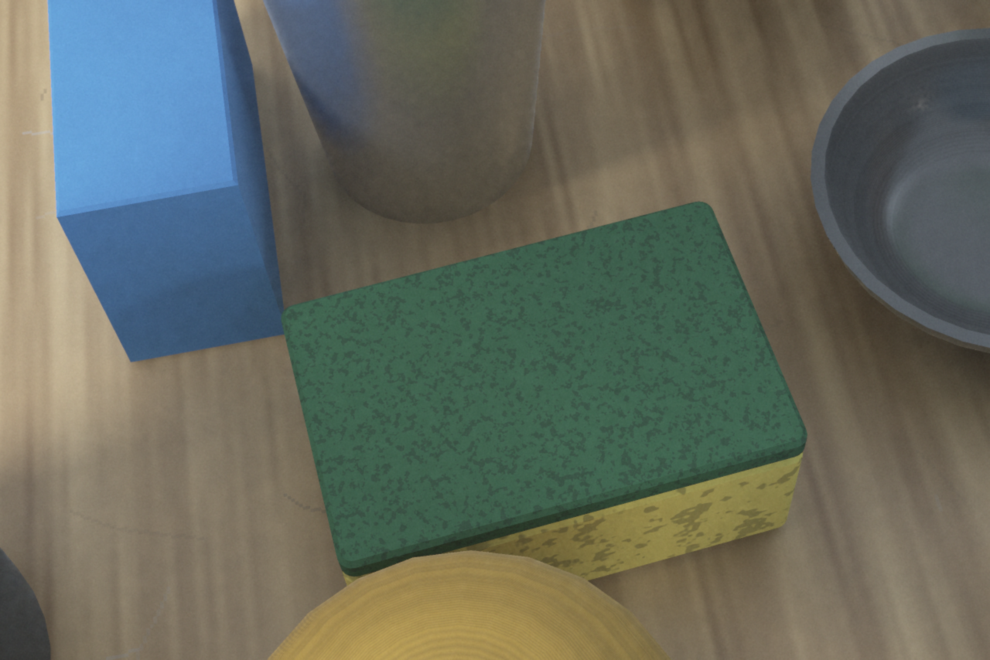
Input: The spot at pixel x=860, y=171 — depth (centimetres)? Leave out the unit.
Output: 36.0
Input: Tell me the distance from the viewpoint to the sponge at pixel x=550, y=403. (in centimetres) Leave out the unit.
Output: 30.0
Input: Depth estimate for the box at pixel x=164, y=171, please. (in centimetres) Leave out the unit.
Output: 31.0
